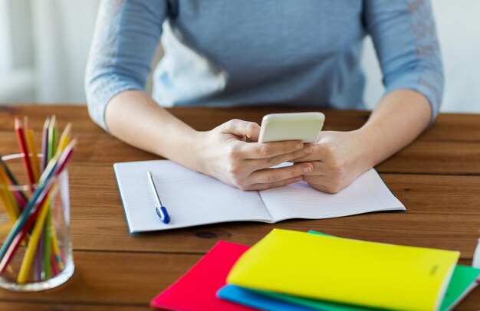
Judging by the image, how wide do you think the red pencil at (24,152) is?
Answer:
Around 0.6 centimeters.
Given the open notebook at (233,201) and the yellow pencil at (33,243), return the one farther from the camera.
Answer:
The open notebook.
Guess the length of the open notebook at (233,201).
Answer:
Around 32.1 centimeters.
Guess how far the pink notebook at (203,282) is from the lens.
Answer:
Around 88.0 centimeters.
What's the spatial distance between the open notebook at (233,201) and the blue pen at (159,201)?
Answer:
Around 8.4 centimeters.
